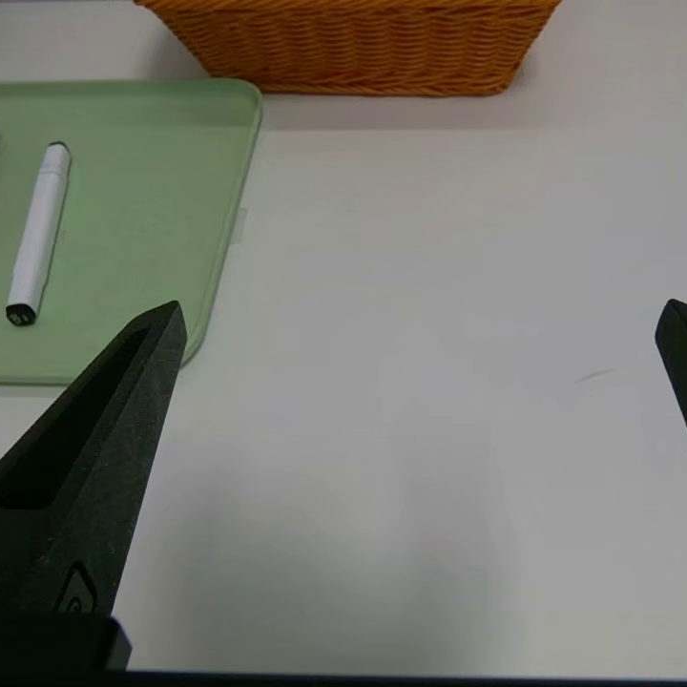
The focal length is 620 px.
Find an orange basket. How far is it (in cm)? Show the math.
Pixel: (303, 46)
Endpoints: (188, 48), (528, 48)
Apparent size = 528 - 188 = 340 px
Actual size: about 23.0 cm
Depth = focal length * actual size / apparent size = 620 * 23.0 / 340 = 41.9 cm
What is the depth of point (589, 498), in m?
0.262
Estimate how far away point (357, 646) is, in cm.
23.2
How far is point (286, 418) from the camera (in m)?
0.293
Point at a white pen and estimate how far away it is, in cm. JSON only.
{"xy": [36, 249], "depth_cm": 34.7}
